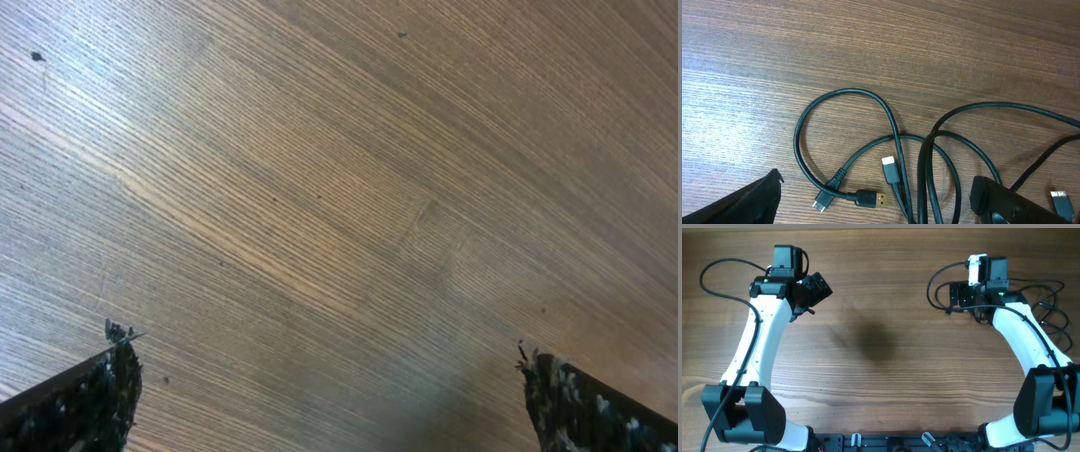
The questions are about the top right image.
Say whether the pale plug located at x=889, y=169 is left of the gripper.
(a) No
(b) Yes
(a)
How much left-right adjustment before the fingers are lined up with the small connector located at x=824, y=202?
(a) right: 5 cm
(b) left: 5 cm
(b)
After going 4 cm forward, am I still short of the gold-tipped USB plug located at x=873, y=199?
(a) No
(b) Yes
(b)
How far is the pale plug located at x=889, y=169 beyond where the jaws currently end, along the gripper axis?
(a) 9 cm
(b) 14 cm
(a)
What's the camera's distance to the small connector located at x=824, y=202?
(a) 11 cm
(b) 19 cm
(b)
